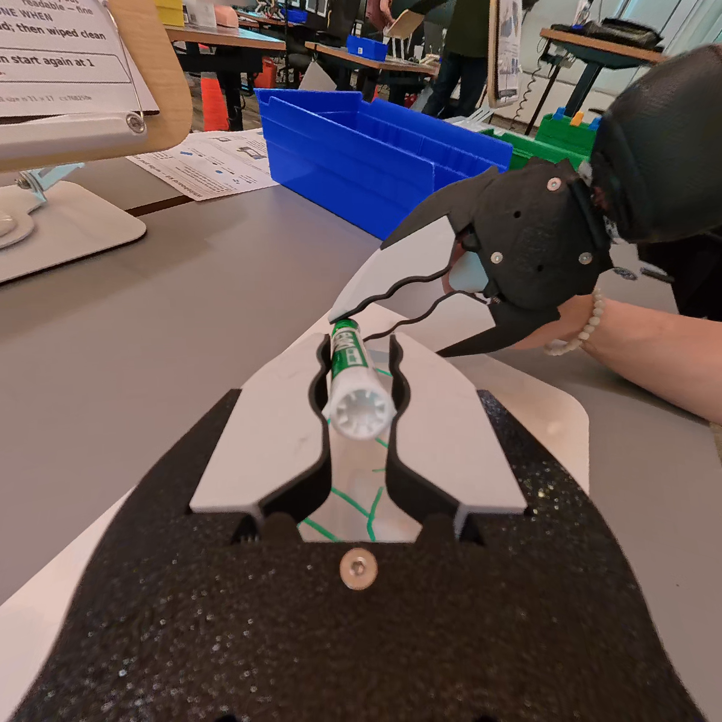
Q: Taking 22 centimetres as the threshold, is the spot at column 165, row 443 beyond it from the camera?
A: Nope.
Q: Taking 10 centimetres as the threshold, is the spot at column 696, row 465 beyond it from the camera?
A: Yep.
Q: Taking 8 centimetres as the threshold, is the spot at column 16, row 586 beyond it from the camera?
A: Yep.
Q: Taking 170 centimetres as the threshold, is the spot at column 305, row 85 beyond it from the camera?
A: Yep.
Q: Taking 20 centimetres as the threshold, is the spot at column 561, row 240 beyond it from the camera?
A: Nope.
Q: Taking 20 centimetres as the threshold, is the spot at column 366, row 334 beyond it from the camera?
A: Yep.
